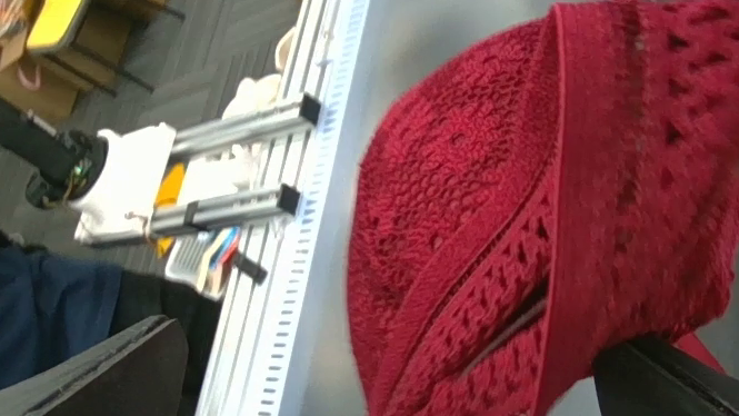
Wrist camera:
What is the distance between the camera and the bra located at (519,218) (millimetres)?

around 104 millimetres

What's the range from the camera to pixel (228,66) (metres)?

around 2.761 metres

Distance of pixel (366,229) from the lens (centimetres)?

around 14.2 centimetres

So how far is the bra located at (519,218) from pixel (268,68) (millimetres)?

around 2519 millimetres

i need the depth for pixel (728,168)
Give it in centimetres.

around 8.9 centimetres

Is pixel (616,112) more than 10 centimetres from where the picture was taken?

no

